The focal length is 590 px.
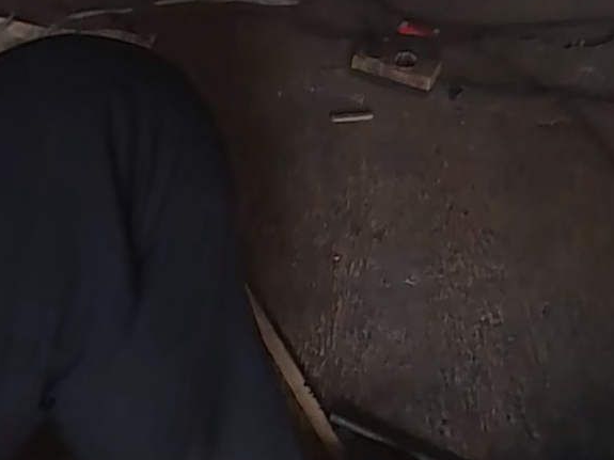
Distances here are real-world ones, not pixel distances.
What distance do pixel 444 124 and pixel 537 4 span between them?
0.410 m

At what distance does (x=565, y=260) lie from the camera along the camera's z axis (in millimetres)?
763

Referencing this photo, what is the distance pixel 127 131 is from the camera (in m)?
0.274

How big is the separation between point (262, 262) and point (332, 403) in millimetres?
202

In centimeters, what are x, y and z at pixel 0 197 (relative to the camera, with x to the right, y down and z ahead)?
(-14.5, -1.5, 28.5)

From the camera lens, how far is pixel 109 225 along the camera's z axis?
292mm

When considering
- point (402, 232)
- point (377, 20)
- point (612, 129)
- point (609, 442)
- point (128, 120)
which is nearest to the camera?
point (128, 120)

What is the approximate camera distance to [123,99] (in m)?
0.270

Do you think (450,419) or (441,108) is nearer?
(450,419)

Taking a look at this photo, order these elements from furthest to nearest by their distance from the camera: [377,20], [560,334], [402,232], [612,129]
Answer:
[377,20]
[612,129]
[402,232]
[560,334]

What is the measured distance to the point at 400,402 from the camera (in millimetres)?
647

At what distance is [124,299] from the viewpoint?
305 mm

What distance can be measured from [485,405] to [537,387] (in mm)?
68

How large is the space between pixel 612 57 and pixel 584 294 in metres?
0.510

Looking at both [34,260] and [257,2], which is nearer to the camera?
[34,260]

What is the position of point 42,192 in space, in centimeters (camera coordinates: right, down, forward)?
(-12.6, -1.8, 28.7)

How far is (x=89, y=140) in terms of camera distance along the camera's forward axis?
0.276 metres

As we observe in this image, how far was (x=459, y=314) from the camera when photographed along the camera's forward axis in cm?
71.0

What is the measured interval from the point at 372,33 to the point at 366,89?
0.493 ft

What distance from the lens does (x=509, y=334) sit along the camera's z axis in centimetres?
69.7

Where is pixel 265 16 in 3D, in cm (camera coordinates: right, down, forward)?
(-7.5, -38.7, 108.9)

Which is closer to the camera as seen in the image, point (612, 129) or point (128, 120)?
point (128, 120)

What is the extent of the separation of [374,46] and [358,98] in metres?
0.188
